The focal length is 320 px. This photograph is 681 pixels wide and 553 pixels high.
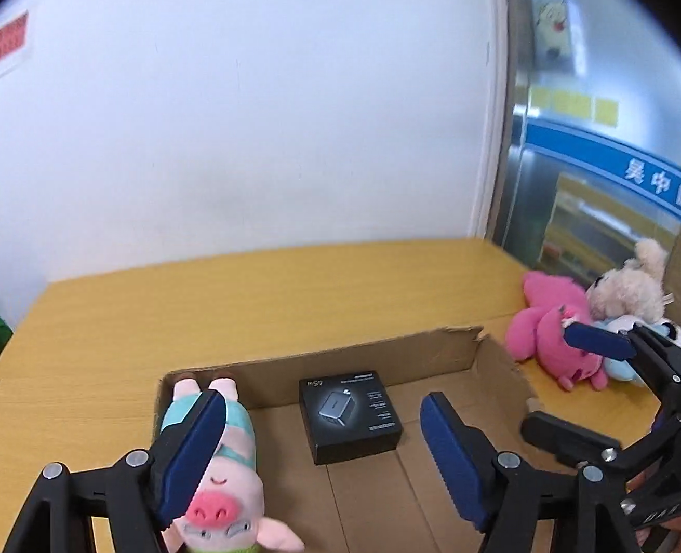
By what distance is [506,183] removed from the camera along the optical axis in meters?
0.86

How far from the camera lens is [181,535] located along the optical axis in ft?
0.57

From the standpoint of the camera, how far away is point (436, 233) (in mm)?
927

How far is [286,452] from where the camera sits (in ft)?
1.04

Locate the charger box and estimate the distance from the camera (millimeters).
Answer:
(350, 417), 320 millimeters

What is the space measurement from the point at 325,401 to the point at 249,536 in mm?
173

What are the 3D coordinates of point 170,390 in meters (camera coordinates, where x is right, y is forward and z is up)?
(-0.190, 0.305, -0.125)

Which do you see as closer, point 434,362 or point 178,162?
point 434,362

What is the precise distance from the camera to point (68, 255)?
61.9 cm

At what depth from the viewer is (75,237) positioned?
1.991ft

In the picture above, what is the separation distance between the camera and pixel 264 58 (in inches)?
22.56

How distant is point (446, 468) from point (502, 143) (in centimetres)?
97.6

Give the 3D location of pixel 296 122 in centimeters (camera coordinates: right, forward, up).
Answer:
(-9.5, 66.9, 35.5)

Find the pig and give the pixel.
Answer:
[222,487]

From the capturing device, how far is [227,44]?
0.53 meters

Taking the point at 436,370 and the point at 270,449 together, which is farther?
the point at 436,370

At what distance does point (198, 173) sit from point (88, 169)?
0.28 metres

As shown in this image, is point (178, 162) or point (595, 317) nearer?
point (595, 317)

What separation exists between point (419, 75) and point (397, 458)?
81.5cm

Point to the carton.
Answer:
(424, 358)
